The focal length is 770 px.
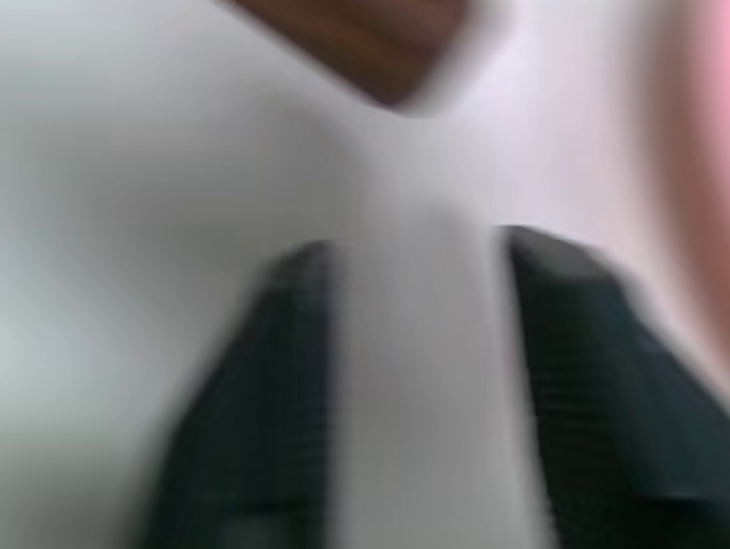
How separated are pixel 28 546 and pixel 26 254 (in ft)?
0.125

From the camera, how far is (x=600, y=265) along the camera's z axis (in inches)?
3.32

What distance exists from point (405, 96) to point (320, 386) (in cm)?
5.5

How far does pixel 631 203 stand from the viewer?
0.463 feet

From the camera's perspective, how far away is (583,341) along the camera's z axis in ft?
0.243

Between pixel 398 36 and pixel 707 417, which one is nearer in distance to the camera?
pixel 707 417

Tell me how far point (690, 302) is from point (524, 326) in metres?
0.059

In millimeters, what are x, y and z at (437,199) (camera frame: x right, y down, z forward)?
(12, -13, 128)

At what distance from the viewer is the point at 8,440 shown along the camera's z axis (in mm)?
95

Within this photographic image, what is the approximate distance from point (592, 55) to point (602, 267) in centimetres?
8.3

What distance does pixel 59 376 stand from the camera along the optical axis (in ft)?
0.329

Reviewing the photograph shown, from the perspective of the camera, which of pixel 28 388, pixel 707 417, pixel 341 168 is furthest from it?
pixel 341 168

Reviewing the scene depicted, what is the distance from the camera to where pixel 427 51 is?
10.8 cm

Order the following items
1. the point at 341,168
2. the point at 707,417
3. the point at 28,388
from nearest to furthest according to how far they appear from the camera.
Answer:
the point at 707,417 < the point at 28,388 < the point at 341,168

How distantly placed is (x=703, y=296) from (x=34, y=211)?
4.38 inches

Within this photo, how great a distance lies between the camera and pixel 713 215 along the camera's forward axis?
0.468 feet

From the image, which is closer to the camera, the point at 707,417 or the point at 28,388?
the point at 707,417

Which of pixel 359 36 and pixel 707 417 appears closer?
pixel 707 417

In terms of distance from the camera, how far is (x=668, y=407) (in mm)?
68

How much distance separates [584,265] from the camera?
0.273 ft

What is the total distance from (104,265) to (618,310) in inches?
2.73

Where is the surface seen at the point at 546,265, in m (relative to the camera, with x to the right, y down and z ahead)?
(0.020, -0.001, 0.085)

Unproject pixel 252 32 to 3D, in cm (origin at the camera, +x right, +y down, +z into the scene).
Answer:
(-2.0, -4.3, 13.1)
